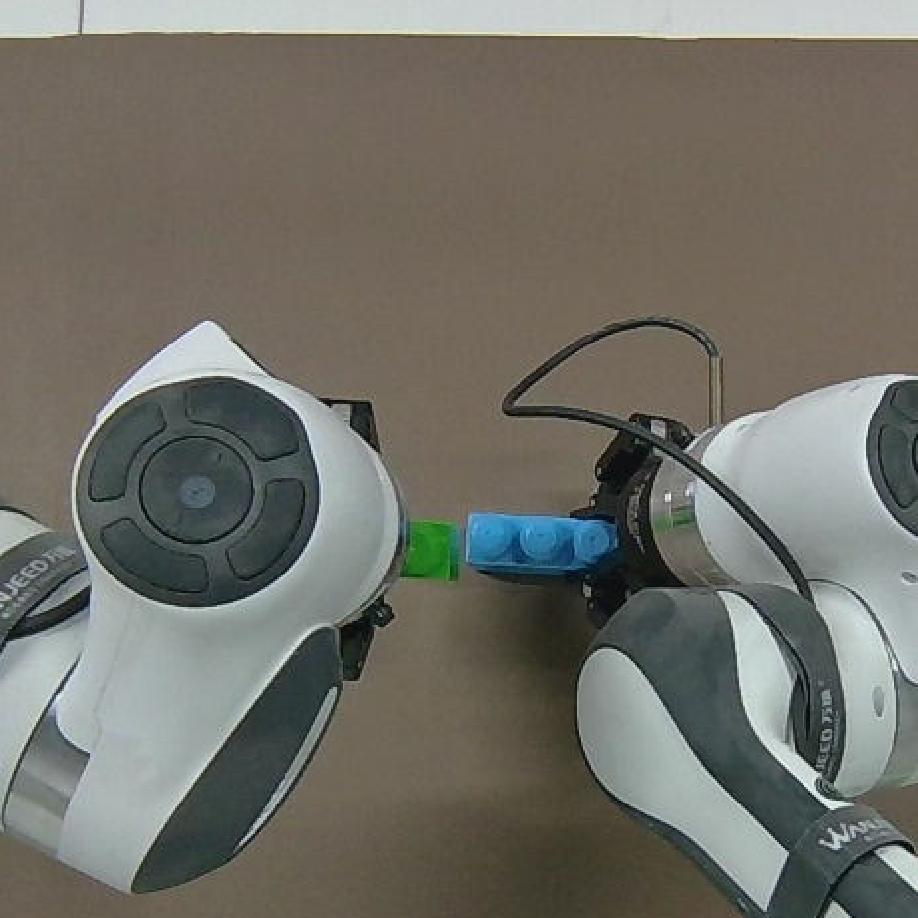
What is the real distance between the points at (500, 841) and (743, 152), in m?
0.47
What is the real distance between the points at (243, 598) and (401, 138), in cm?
58.4
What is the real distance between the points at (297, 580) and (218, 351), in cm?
17.6
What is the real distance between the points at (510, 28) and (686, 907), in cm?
57.8
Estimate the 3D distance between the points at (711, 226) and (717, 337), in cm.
7.5
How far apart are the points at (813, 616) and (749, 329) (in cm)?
37.5
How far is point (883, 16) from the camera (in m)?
0.91
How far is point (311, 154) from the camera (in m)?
0.89
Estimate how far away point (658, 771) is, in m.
0.53
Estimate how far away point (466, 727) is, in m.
0.85
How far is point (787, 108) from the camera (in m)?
0.90
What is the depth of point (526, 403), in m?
0.87
